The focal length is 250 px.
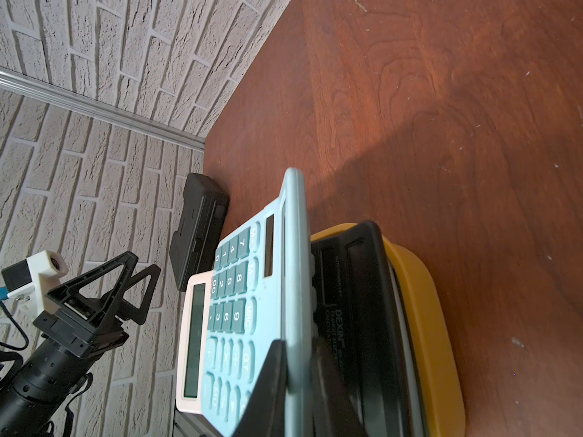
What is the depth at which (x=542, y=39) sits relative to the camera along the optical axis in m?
0.15

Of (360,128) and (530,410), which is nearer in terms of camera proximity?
(530,410)

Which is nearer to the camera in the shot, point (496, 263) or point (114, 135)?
point (496, 263)

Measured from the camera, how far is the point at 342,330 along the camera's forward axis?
141 millimetres

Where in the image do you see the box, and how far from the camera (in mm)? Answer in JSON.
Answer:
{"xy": [427, 303], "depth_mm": 154}

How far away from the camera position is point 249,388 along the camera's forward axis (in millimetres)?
121

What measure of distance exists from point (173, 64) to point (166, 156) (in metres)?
0.28

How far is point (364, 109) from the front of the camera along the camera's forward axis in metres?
0.27

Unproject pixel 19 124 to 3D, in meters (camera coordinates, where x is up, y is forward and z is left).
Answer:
(0.219, 0.632, 0.680)

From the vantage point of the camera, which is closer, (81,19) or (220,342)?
(220,342)

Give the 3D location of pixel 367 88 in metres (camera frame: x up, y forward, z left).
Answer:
(0.138, 0.274, -0.087)

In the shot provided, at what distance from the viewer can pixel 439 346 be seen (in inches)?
5.82

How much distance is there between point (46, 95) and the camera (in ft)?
2.20

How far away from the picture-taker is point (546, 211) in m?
0.14

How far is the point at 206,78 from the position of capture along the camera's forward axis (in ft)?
2.17

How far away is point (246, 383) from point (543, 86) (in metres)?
0.24

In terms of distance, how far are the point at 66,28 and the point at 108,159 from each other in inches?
11.46

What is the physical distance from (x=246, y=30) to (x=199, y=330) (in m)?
0.58
